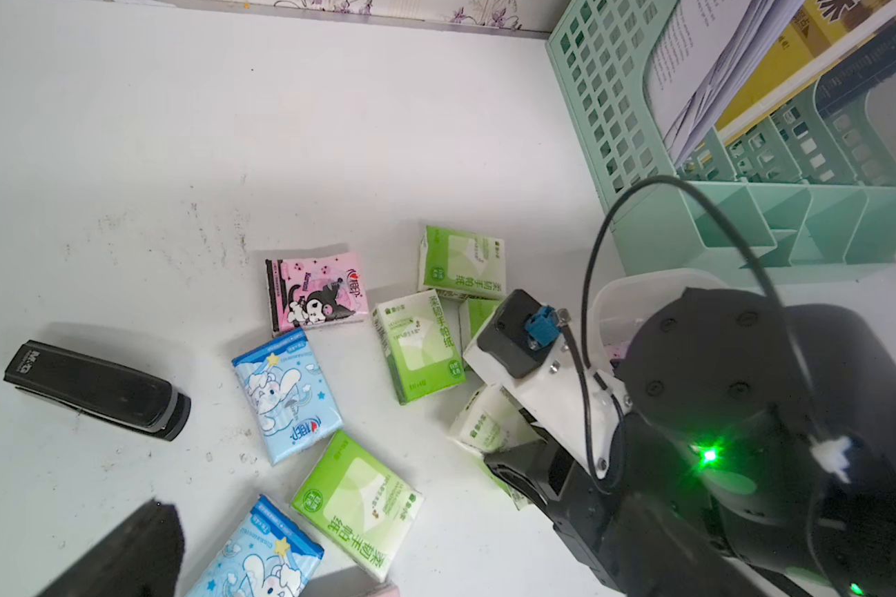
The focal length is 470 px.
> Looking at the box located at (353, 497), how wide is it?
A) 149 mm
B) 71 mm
B)
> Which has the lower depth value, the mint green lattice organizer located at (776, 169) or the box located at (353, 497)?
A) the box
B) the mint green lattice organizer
A)
